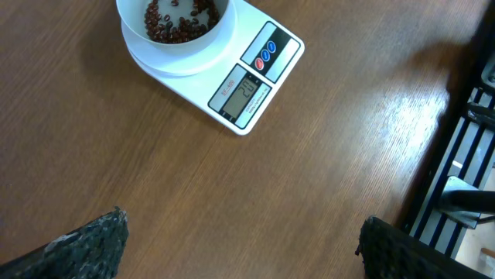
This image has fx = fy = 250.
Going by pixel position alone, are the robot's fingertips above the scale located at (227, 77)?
no
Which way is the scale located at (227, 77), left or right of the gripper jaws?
left
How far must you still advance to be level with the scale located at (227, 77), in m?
0.249
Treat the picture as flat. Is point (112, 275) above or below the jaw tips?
below
